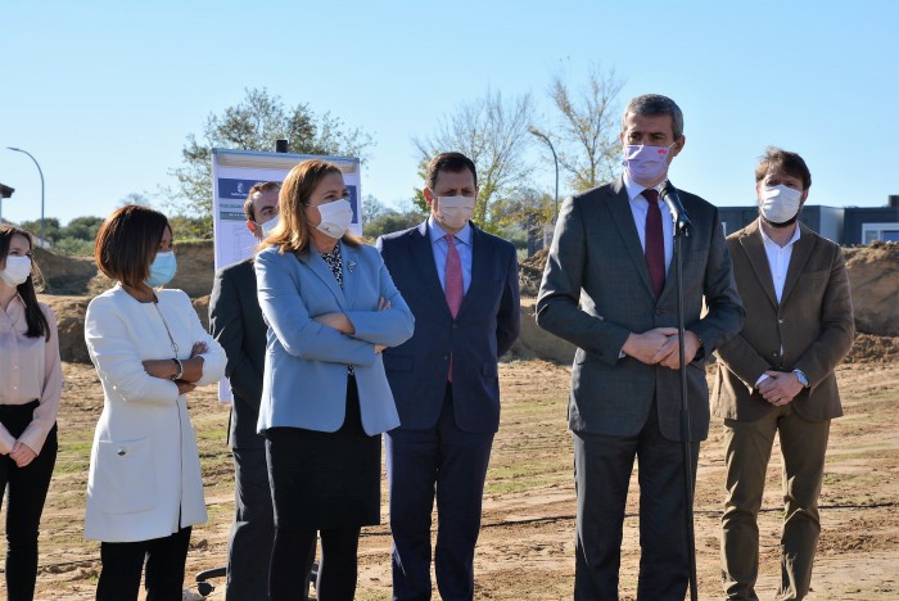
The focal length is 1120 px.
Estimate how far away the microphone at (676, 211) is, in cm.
445.3
